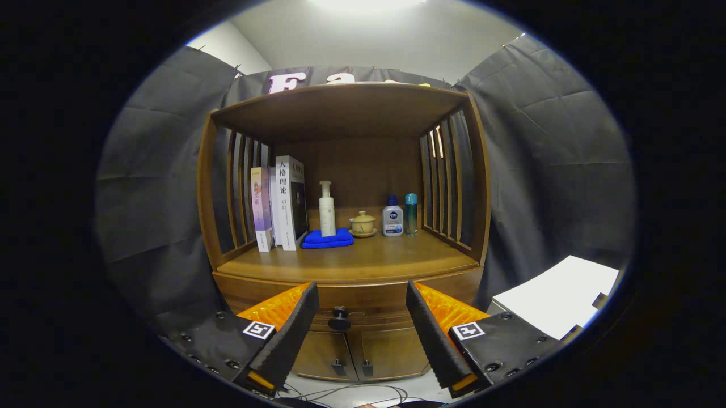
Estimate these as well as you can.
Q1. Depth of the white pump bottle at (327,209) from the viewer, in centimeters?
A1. 50.2 centimeters

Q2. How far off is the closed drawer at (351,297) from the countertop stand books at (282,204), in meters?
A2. 0.284 meters

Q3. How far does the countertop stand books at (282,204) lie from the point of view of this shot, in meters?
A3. 0.405 meters

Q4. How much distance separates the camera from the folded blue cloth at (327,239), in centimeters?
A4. 45.3 centimeters

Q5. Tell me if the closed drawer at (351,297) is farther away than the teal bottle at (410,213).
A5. No

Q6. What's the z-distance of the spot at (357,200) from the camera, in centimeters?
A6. 60.9 centimeters

